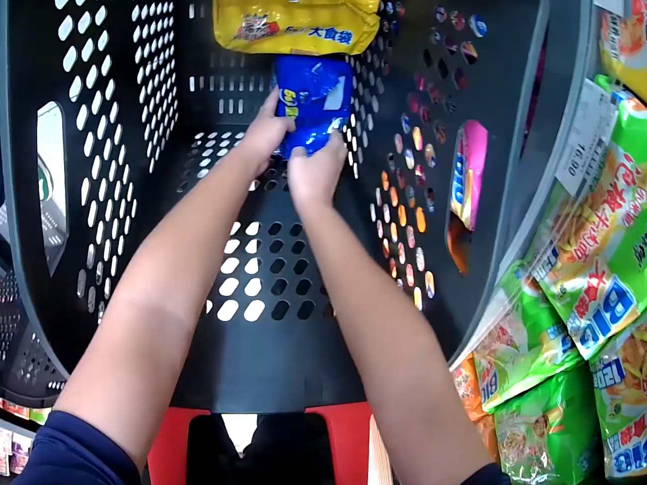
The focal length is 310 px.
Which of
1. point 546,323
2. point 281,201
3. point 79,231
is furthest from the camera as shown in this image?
point 281,201

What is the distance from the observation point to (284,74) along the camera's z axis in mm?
404

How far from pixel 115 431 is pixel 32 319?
0.364 ft

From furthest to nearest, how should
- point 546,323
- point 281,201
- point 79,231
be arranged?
point 281,201 > point 546,323 > point 79,231

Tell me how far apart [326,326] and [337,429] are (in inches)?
5.08

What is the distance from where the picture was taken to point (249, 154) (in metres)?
0.355

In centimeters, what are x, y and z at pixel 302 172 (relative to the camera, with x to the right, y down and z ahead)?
(-2.6, -9.1, 38.5)

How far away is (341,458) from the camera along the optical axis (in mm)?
277

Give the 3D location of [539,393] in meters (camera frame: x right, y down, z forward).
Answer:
(0.272, 0.173, 0.265)

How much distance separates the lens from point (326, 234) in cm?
34.8

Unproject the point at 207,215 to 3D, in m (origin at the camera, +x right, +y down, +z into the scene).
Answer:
(-0.107, -0.026, 0.268)

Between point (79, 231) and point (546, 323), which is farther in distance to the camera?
point (546, 323)

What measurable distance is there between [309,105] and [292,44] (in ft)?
0.334

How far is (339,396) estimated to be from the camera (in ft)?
1.058

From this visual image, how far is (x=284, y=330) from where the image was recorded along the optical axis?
348mm

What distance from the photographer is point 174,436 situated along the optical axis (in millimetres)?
245

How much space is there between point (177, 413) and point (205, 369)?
65 millimetres

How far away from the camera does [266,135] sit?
0.376 metres

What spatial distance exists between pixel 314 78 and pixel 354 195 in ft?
0.669

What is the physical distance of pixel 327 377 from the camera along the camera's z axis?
0.330 meters

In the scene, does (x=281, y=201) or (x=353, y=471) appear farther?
(x=281, y=201)

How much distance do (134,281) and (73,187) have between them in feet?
0.353
